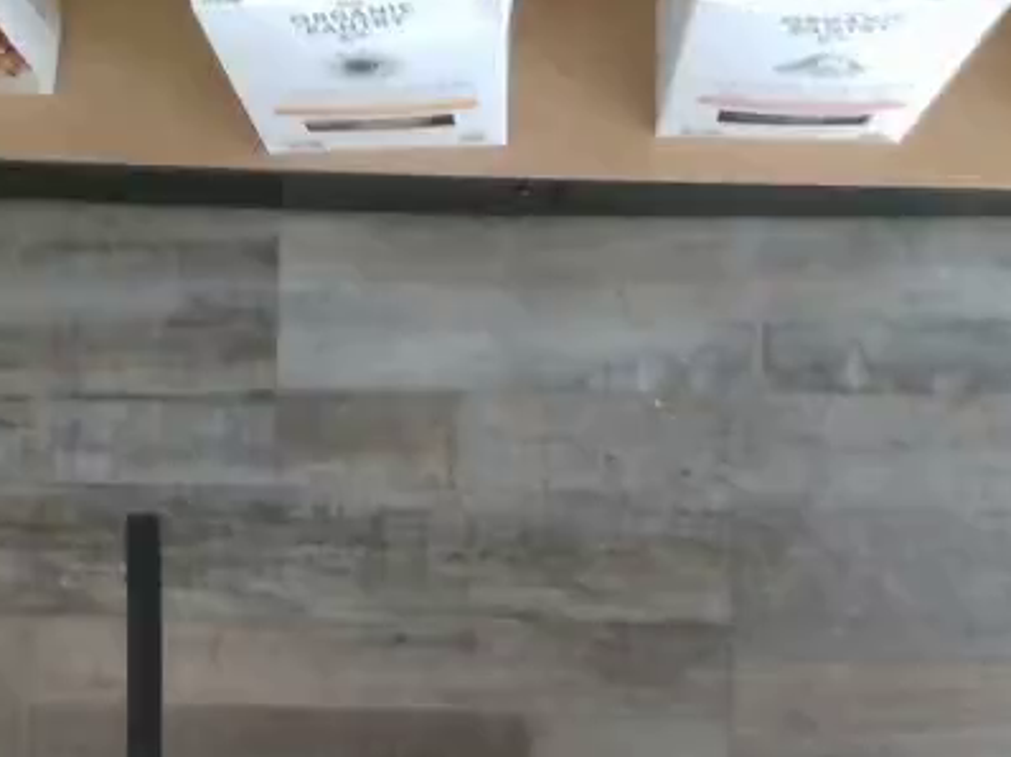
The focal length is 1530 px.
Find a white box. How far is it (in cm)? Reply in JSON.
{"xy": [354, 34], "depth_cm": 61.4}
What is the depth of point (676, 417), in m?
0.82
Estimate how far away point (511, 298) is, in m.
0.83
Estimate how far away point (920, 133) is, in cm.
75.7
